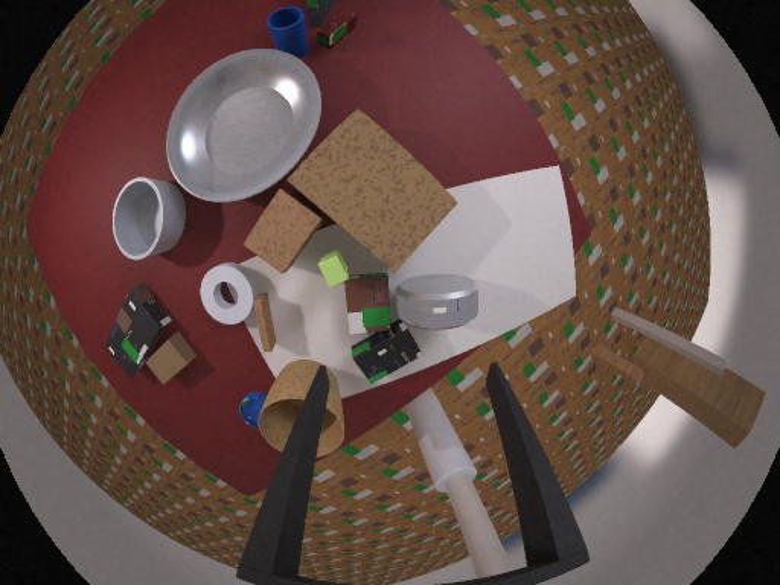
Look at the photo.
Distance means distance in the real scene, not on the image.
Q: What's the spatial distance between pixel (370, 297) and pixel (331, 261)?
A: Approx. 75 millimetres.
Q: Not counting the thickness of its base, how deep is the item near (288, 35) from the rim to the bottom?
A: Approx. 61 millimetres.
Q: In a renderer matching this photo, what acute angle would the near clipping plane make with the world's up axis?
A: Approx. 71 deg.
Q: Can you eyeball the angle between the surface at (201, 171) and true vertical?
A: Approx. 54 deg.
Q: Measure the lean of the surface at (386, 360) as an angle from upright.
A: Approx. 90 deg.
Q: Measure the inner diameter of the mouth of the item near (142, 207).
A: Approx. 82 millimetres.
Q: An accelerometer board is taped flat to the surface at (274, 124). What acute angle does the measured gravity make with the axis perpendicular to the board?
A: Approx. 0 deg.
